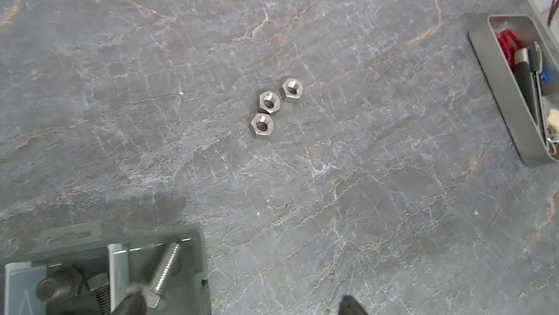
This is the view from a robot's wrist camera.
Which side of the screw at <169, 266>, left or right from the camera's view, can a gripper come in from sideways with no risk of bumping the silver nut at <269, 99>?
=> left
To slide the screw at <169, 266> until it touches the silver nut at <269, 99>, which way, right or left, must the screw at <169, 266> be pushed as seen in the image?
=> right
